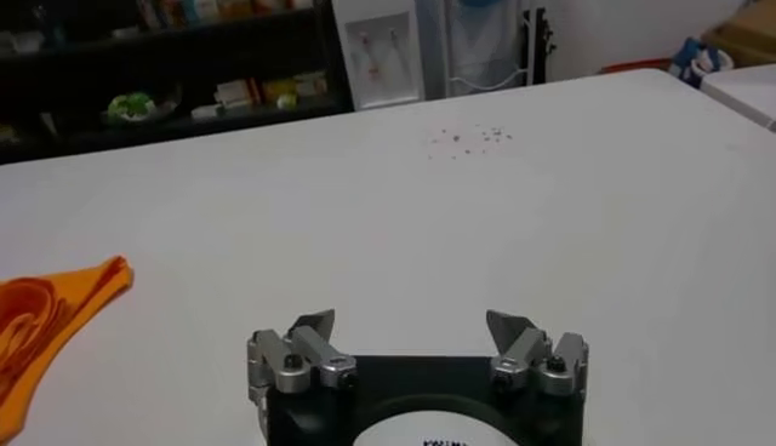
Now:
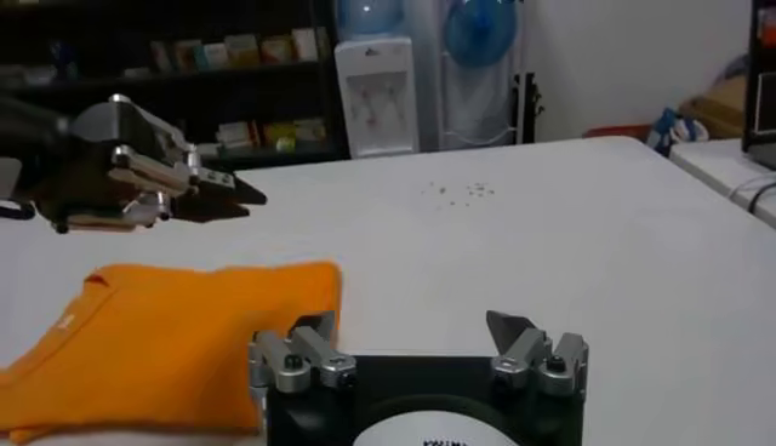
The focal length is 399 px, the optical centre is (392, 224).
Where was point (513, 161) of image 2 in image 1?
[529, 103]
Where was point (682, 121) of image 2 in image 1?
[705, 52]
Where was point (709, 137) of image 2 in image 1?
[735, 66]
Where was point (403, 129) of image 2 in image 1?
[407, 77]
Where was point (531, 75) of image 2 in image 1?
[542, 11]
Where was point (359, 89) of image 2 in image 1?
[359, 35]
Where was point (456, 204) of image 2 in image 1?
[470, 152]
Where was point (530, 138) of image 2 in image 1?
[541, 79]
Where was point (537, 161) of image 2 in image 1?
[555, 102]
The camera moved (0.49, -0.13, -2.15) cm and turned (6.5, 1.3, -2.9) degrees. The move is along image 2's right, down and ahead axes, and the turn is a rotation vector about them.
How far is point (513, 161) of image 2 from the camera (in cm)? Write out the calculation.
In image 1: (529, 103)
Lens distortion: small
Without the rotation = (529, 103) rotated by (-6.5, -1.3, 2.9) degrees = (520, 158)
Disparity in x = 520 - 513 = 7 px, too small to triangulate
Depth by eye ≈ 63.7 cm
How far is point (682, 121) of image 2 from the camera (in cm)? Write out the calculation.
In image 1: (705, 52)
Lens distortion: small
Without the rotation = (705, 52) rotated by (-6.5, -1.3, 2.9) degrees = (686, 120)
Disparity in x = 686 - 682 = 4 px, too small to triangulate
Depth by eye ≈ 169.6 cm
